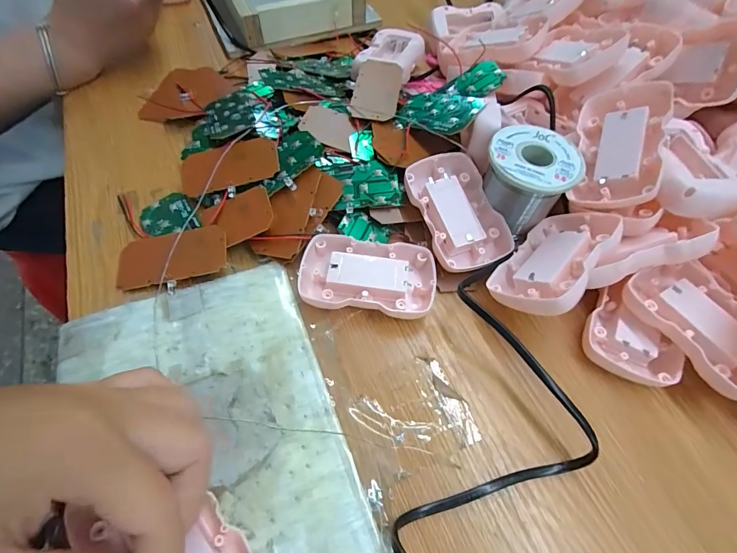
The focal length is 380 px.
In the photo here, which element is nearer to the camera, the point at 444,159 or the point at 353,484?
the point at 353,484

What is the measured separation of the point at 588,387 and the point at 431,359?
9.8cm

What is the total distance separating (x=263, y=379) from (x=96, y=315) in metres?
0.116

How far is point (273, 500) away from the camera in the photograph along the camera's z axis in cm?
19.2

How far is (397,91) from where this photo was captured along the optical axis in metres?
0.320

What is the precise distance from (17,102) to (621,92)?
1.652ft

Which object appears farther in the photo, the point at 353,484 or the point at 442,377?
the point at 442,377

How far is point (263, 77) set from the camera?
1.130ft

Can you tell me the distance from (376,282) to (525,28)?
0.283 metres

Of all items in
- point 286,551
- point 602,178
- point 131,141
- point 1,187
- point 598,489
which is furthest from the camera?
point 1,187

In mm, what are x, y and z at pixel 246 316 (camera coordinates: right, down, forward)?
(-78, 26, 244)

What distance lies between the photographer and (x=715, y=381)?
217 millimetres

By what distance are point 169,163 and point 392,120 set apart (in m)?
0.192

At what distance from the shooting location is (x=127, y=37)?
0.352m

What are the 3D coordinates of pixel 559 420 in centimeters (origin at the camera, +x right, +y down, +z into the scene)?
(11.1, 8.3, 22.2)

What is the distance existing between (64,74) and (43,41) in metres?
0.036

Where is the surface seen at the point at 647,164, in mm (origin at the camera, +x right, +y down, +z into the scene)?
(180, -72, 246)

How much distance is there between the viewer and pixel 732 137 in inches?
11.37

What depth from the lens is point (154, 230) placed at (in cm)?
28.1

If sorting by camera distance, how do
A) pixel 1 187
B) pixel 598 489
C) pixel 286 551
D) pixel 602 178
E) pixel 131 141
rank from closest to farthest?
1. pixel 286 551
2. pixel 598 489
3. pixel 602 178
4. pixel 131 141
5. pixel 1 187

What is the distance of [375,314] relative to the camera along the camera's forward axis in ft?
0.842

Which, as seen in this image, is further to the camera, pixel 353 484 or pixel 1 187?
pixel 1 187

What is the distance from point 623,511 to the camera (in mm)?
204
